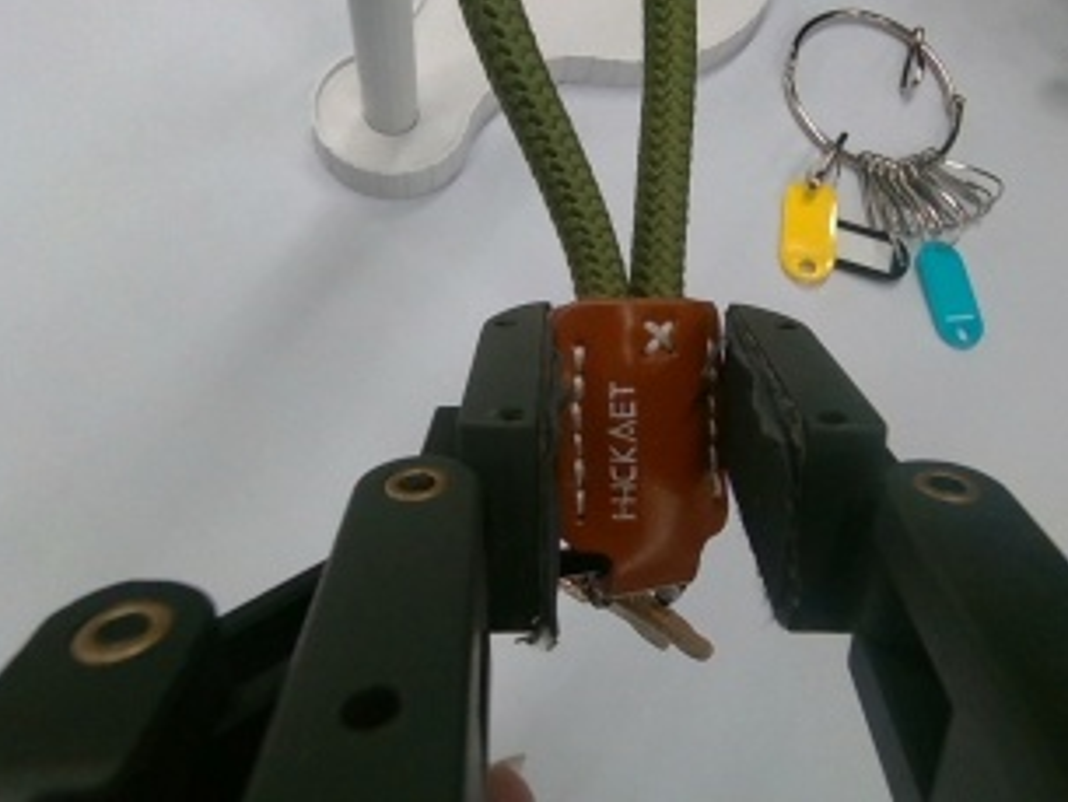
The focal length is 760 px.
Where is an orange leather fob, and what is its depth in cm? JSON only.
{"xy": [639, 478], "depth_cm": 9.8}
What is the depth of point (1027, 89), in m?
0.367
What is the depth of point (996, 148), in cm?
35.0
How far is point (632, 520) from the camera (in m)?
0.098
